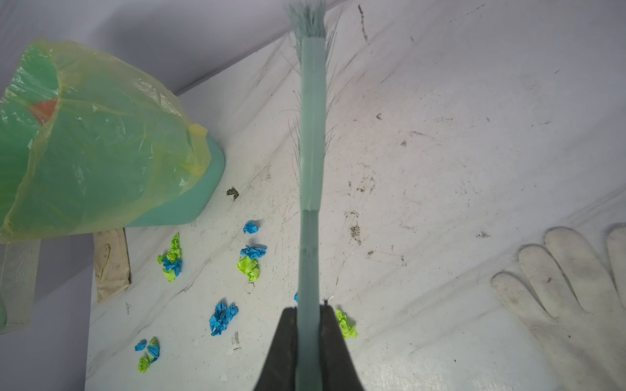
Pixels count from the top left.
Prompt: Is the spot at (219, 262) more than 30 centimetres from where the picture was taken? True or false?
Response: True.

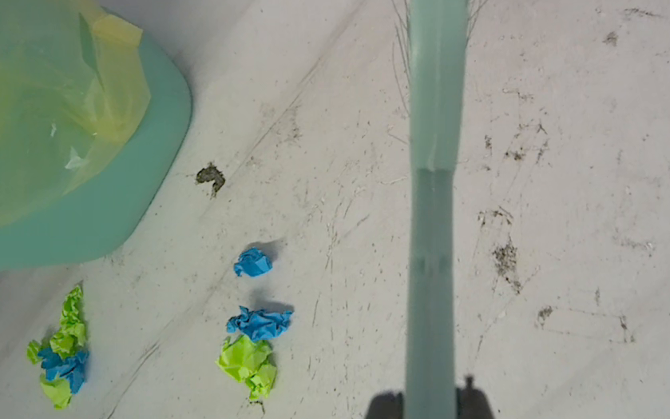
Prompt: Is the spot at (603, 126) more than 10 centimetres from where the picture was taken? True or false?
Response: True.

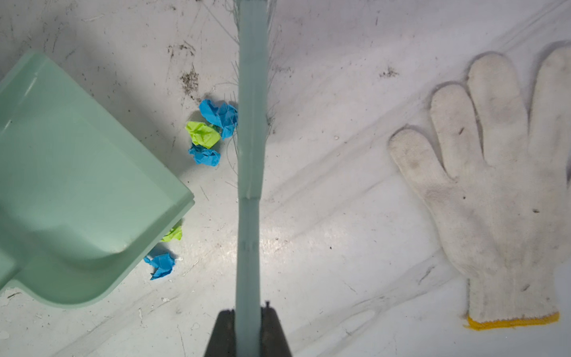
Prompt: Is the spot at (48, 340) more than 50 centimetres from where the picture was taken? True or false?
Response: False.

